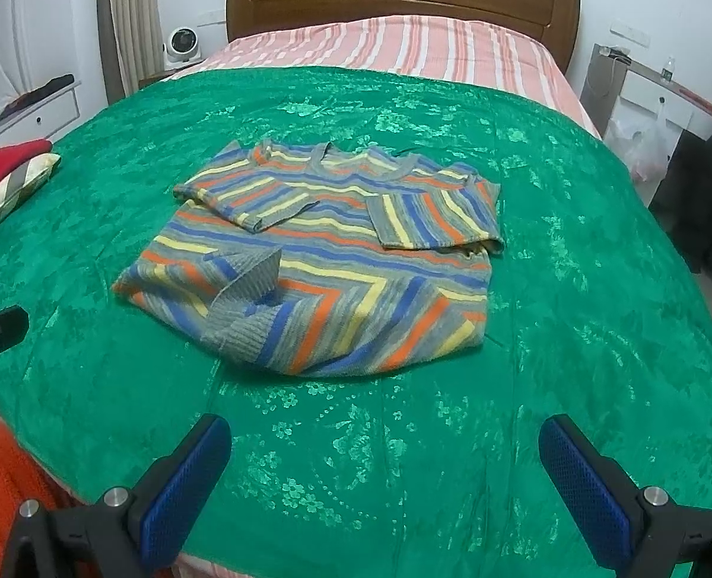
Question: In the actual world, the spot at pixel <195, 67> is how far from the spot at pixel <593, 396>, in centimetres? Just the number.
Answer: 160.8

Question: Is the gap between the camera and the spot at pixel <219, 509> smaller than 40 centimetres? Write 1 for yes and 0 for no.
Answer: 1

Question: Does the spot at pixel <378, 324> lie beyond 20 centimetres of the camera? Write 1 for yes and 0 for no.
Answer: 1

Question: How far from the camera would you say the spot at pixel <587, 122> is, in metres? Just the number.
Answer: 0.960

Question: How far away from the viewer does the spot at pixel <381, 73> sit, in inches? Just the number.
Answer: 37.5

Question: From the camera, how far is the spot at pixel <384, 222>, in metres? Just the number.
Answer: 0.401

